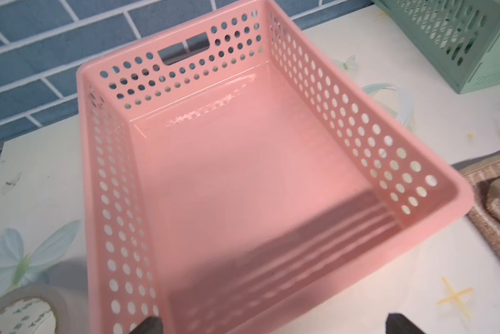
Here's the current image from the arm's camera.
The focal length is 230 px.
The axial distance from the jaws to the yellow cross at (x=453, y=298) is 7 cm.
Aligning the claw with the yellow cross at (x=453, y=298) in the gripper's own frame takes 15 cm to the right and 8 cm down.
